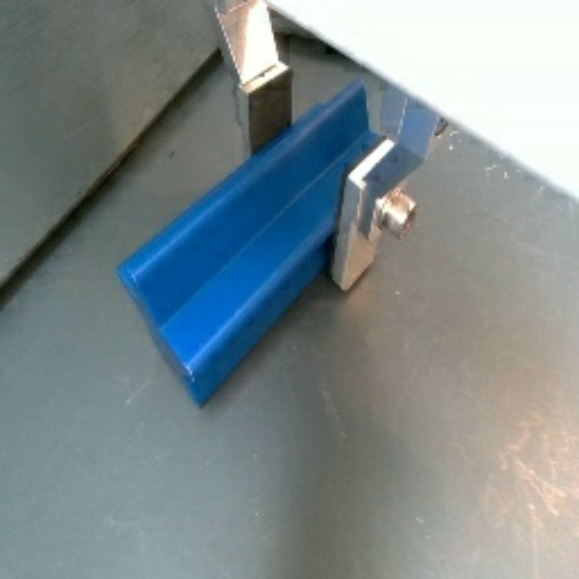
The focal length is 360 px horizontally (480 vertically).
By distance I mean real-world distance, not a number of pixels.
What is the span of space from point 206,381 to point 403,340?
7.1 centimetres

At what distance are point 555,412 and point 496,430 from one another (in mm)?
20

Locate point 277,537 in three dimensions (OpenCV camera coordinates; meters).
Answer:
(-0.002, 0.053, 0.101)

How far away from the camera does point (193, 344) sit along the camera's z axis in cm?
11.8

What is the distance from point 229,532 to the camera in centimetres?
10.2

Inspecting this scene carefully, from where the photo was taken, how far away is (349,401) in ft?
0.390

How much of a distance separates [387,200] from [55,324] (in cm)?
13.3

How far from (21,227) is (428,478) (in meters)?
0.172

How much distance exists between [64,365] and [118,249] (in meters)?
0.045

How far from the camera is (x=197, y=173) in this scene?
0.183 meters

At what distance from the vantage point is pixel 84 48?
0.174 m

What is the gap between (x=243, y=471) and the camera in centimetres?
11.0

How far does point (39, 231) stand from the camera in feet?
0.501

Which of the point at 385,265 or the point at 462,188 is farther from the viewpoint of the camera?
the point at 462,188

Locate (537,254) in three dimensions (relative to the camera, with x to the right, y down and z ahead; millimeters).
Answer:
(105, -12, 145)

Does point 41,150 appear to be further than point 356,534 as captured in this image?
Yes

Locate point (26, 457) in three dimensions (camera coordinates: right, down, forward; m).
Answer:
(-0.084, 0.041, 0.115)

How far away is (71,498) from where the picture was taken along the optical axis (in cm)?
10.8

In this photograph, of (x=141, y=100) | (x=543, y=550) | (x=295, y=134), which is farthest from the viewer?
(x=141, y=100)

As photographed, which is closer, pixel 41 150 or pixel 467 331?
pixel 467 331

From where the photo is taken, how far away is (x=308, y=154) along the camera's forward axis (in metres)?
0.156

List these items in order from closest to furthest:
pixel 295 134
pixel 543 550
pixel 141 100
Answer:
pixel 543 550 < pixel 295 134 < pixel 141 100

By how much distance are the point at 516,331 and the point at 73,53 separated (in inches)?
8.48
